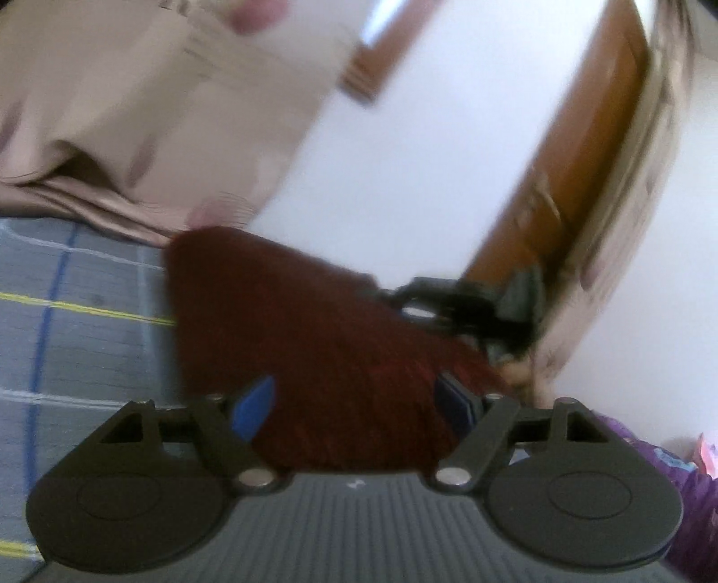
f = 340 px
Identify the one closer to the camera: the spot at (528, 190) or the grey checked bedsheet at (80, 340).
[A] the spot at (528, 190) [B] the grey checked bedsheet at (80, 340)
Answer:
[B]
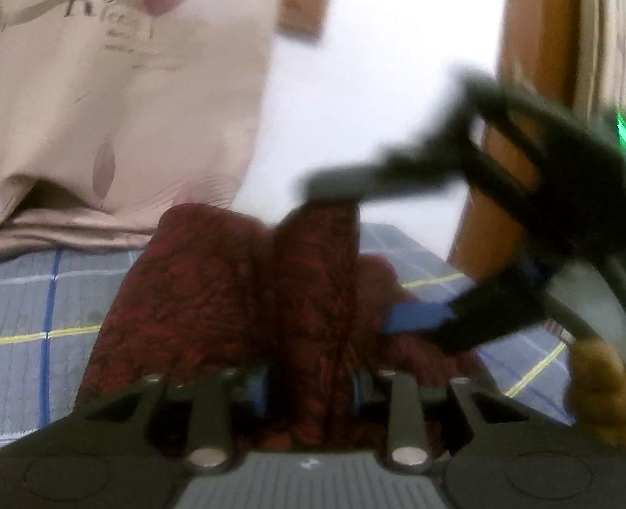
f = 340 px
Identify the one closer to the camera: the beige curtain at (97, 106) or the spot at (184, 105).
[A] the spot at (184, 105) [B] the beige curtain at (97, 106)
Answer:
[B]
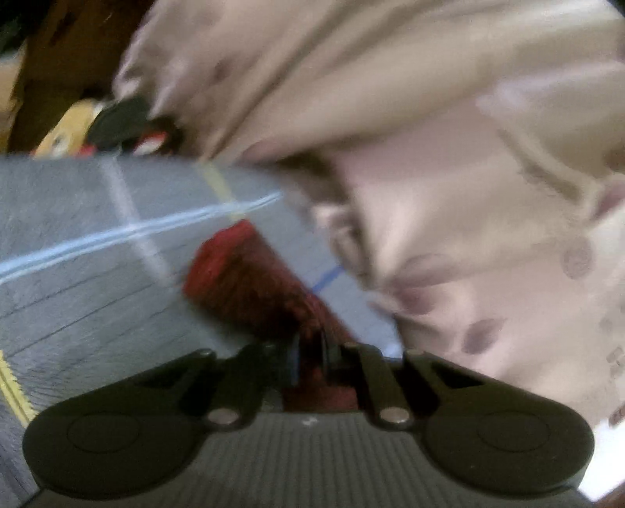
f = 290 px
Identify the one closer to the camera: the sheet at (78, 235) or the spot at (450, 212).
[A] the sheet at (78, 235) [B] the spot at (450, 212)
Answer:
[A]
